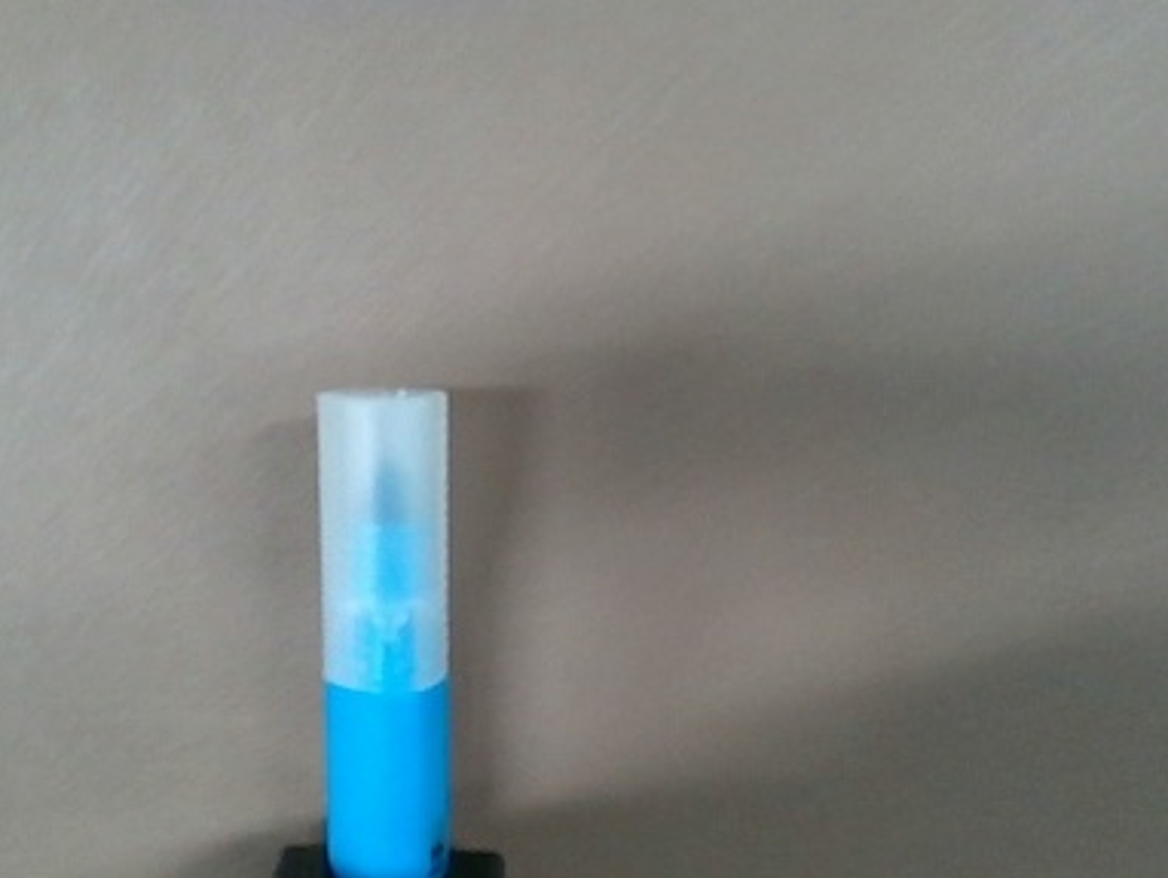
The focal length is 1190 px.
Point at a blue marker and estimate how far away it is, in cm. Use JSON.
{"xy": [383, 442], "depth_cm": 13.4}
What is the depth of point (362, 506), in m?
0.135
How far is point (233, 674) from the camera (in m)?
0.167
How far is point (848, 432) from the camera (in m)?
0.159
